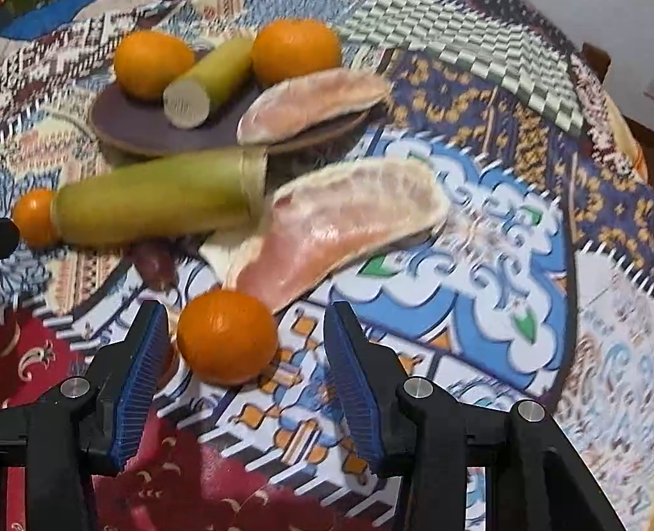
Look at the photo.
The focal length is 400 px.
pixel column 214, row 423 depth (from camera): 5.3 in.
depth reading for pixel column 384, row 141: 8.9 in.
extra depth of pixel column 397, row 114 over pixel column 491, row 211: 1.9 in.
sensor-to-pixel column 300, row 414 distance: 5.5 in.
